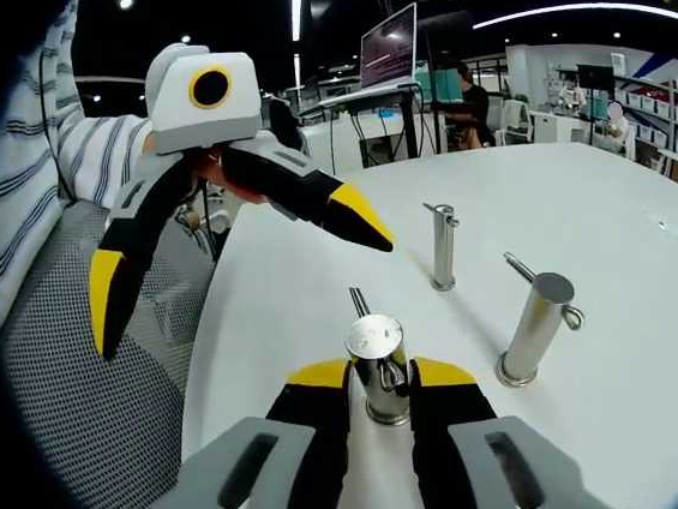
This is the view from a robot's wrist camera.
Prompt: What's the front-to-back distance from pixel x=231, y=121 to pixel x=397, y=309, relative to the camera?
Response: ~1.3 in

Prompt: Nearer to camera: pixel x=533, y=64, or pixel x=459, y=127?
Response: pixel x=459, y=127

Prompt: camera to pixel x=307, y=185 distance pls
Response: ~5.9 in

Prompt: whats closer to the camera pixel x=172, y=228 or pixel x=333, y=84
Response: pixel x=172, y=228

